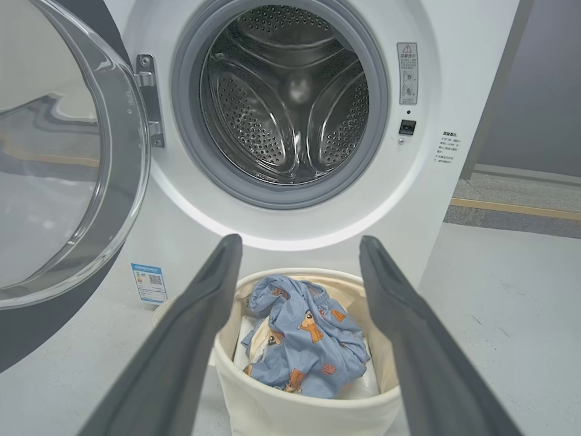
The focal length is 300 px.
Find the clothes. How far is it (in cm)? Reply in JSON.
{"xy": [305, 338], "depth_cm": 44.1}
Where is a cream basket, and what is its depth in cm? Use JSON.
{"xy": [299, 417], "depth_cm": 37.7}
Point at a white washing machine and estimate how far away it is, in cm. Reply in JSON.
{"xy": [439, 199], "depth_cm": 49.8}
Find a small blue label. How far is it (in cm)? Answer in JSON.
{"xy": [148, 282], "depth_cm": 66.9}
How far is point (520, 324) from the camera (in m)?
0.797
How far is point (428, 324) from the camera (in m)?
0.066
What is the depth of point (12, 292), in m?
0.236
